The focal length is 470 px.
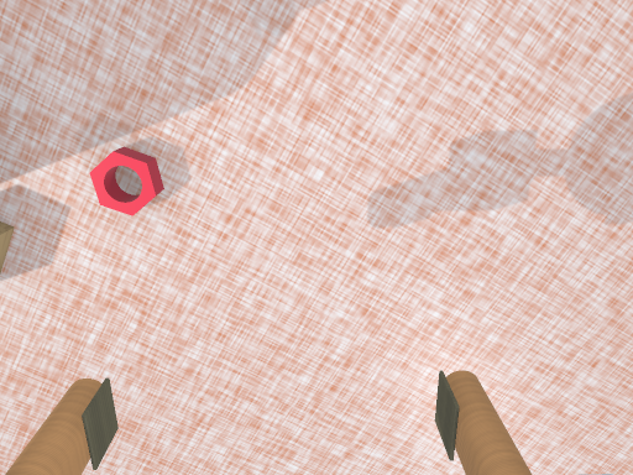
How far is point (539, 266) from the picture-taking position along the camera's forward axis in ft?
0.791

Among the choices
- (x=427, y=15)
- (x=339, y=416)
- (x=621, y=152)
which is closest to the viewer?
(x=427, y=15)

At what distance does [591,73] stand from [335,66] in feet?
0.376

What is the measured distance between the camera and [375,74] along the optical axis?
208 millimetres

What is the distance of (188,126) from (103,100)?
38mm

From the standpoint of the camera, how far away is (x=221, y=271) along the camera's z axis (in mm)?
237

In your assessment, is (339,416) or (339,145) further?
(339,416)

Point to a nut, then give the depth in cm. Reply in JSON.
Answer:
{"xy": [111, 187], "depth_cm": 21.4}

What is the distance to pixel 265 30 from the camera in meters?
0.201

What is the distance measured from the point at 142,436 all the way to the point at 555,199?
0.257 metres

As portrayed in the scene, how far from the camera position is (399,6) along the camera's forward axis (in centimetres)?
19.9

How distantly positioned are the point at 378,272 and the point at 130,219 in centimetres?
12.5

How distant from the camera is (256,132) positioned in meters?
0.215

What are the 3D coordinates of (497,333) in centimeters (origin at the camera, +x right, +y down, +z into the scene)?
(9.8, 5.2, 25.4)

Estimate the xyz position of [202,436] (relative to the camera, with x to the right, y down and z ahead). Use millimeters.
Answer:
(-66, 114, 271)

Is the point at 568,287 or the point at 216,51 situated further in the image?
the point at 568,287

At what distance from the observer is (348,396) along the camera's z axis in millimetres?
265

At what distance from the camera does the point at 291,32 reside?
20.1cm
